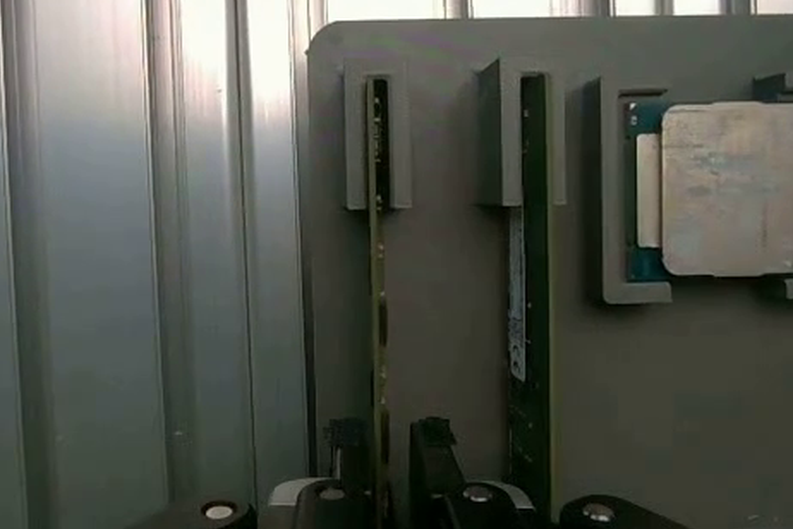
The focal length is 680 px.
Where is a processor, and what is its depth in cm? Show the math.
Position in the image: (742, 188)
Endpoints: (729, 103), (731, 276)
Span in pixels = √((731 - 729)² + (276 - 103)²) = 173 px
Physical span ≈ 4.3 cm
Depth = focal length · physical span / span in pixels = 680 · 4.3 / 173 = 16.9 cm
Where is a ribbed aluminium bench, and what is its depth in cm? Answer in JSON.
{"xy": [54, 234], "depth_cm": 18.6}
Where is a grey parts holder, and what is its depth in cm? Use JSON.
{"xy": [704, 407], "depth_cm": 18.2}
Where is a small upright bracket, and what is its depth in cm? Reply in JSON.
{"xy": [357, 157], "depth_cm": 16.0}
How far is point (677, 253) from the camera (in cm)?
16.7
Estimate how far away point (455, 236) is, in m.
0.180
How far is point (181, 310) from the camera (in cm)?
18.7
